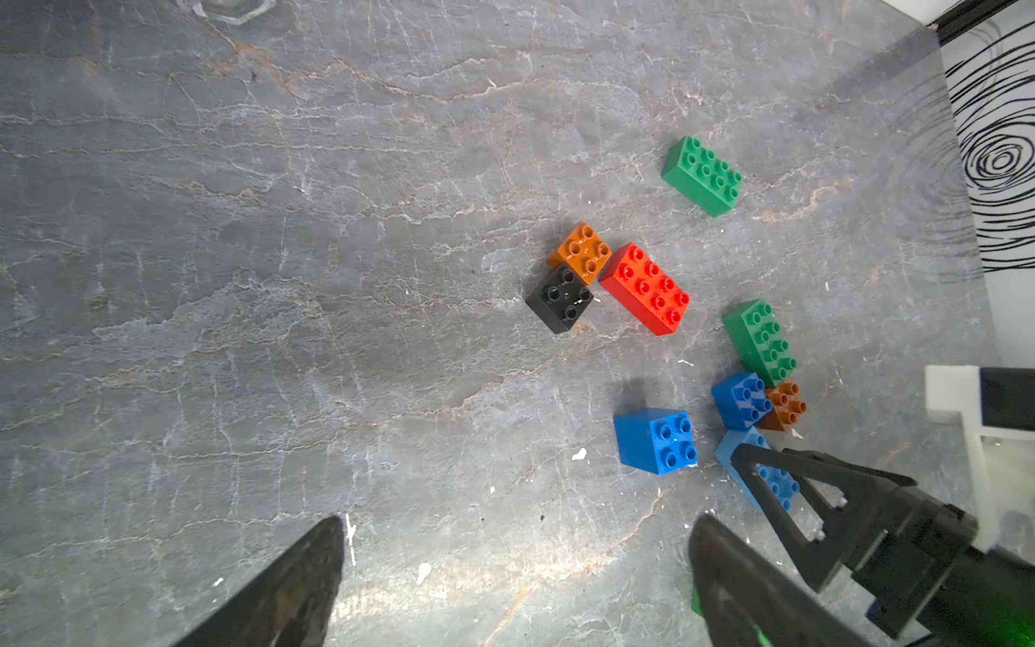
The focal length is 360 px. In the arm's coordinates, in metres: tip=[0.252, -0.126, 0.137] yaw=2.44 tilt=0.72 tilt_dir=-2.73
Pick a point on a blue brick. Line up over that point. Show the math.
Blue brick: at (655, 432)
Where the gripper would land: (435, 453)
Offset right in the image ≈ 0.129 m
Offset up in the image ≈ 0.010 m
Image right, in the arm's axes = (cos(yaw), sin(yaw)) = (cos(2.44), sin(2.44)) = (-0.764, 0.645)
Image up, in the arm's axes = (-sin(yaw), cos(yaw)) = (-0.645, -0.764)
Move = offset right × image right + offset up × image up = 0.129 × (-0.764, 0.645) + 0.010 × (-0.645, -0.764) = (-0.105, 0.076) m
New position = tip + move = (0.252, -0.126) + (-0.105, 0.076) = (0.147, -0.050) m
Length of the move = √((-0.105)² + 0.076²) = 0.130 m
Lined up already (within 0.02 m)? 0.130 ≥ 0.02, so no
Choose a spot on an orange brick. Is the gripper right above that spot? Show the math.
Orange brick: at (584, 252)
Where the gripper would land: (435, 453)
Offset right in the image ≈ 0.094 m
Offset up in the image ≈ 0.123 m
Image right, in the arm's axes = (cos(yaw), sin(yaw)) = (cos(2.44), sin(2.44)) = (-0.764, 0.645)
Image up, in the arm's axes = (-sin(yaw), cos(yaw)) = (-0.645, -0.764)
Move = offset right × image right + offset up × image up = 0.094 × (-0.764, 0.645) + 0.123 × (-0.645, -0.764) = (-0.151, -0.033) m
New position = tip + move = (0.252, -0.126) + (-0.151, -0.033) = (0.101, -0.159) m
Length of the move = √((-0.151)² + (-0.033)²) = 0.155 m
Lined up (within 0.02 m)? 0.155 ≥ 0.02, so no
